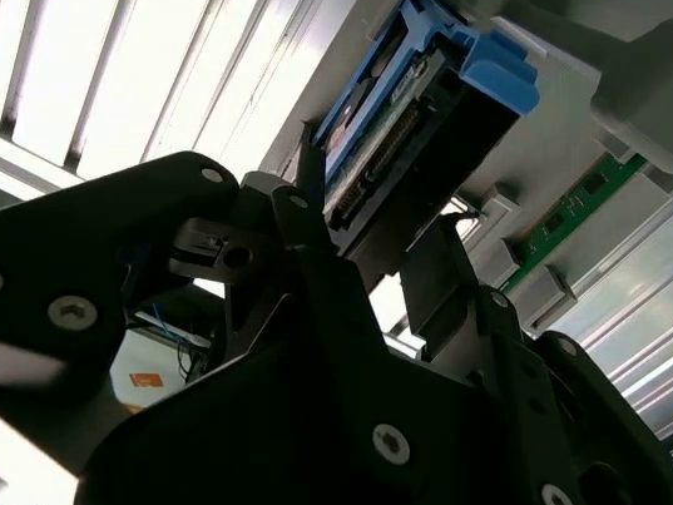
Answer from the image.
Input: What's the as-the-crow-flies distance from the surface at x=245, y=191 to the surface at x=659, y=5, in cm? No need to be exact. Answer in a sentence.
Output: Going straight from the surface at x=245, y=191 to the surface at x=659, y=5 covers 23 cm.
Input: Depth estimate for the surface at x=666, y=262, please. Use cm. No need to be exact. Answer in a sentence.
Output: Seen from the camera, the surface at x=666, y=262 lies at a depth of 31 cm.
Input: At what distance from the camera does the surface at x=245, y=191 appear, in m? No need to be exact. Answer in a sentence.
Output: Seen from the camera, the surface at x=245, y=191 lies at a depth of 0.11 m.
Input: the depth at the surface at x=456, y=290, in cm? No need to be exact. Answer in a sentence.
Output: From the lens, the surface at x=456, y=290 is about 12 cm away.
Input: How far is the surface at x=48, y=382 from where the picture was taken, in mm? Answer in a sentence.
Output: Relative to the camera, the surface at x=48, y=382 sits at a depth of 61 mm.
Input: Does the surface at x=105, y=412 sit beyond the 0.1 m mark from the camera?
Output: Nope.
